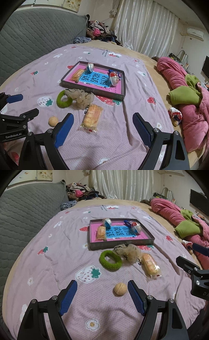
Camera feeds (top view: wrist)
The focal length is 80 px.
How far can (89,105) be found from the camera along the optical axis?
27.4 cm

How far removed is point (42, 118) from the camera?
203 mm

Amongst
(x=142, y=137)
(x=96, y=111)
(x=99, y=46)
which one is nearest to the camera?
(x=142, y=137)

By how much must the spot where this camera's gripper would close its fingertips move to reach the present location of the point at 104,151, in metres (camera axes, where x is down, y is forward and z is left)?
(0.128, 0.048, 0.000)

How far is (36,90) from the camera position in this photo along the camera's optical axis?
274 millimetres

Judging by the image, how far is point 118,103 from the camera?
33.6cm

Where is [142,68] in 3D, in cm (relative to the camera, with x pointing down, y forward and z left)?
(-22.1, 68.5, -36.9)

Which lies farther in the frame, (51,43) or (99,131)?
(51,43)

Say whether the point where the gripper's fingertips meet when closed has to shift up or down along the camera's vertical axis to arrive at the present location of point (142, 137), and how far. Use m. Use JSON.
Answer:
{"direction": "down", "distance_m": 0.018}

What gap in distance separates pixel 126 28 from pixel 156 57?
131.6 cm

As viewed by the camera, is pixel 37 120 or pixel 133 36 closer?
pixel 37 120

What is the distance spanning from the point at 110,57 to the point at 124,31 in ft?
6.432

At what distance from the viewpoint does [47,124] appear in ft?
0.636

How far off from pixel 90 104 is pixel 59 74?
27.8 centimetres

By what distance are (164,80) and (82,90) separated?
809 millimetres

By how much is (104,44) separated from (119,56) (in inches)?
24.25

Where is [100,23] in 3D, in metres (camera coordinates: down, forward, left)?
(-1.770, 1.537, 0.090)

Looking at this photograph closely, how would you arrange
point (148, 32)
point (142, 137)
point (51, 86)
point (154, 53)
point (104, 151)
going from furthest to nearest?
point (154, 53), point (148, 32), point (51, 86), point (104, 151), point (142, 137)

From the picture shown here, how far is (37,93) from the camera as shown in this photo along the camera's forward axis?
0.877ft

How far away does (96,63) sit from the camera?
21.23 inches

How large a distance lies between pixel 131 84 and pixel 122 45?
2.162 metres

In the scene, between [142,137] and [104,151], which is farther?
[104,151]

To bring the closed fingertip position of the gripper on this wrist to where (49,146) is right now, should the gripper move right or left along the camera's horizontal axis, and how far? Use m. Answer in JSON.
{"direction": "left", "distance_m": 0.048}

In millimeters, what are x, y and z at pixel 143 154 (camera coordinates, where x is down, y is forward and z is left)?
(205, 174, -127)

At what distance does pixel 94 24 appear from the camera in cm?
145.6

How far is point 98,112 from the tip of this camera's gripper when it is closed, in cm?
12.4

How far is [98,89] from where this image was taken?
1.093 ft
